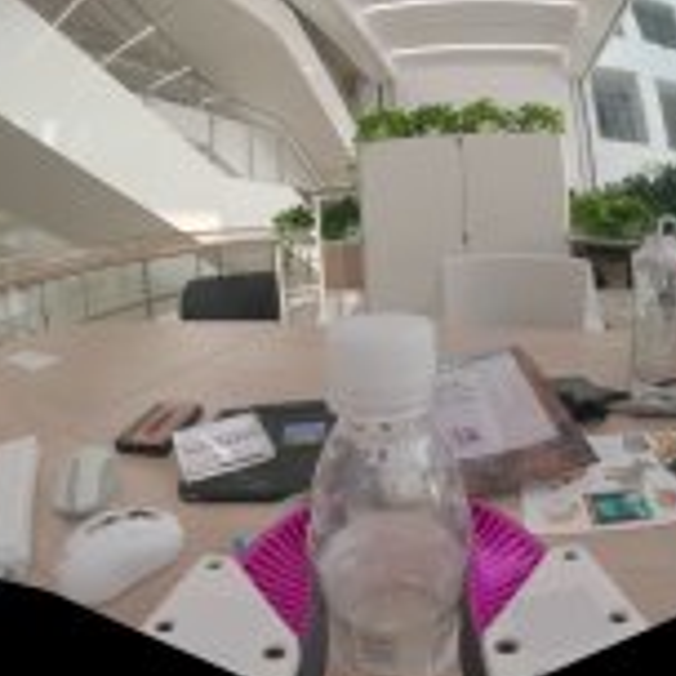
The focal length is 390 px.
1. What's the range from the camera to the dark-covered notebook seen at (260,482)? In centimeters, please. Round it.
31 cm
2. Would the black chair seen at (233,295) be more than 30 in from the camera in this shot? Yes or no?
yes
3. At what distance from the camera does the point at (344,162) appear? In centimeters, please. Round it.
630 cm
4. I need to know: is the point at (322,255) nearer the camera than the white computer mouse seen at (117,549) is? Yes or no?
no
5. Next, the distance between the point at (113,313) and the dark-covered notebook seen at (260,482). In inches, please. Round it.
167 in
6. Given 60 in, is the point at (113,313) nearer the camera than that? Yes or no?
no
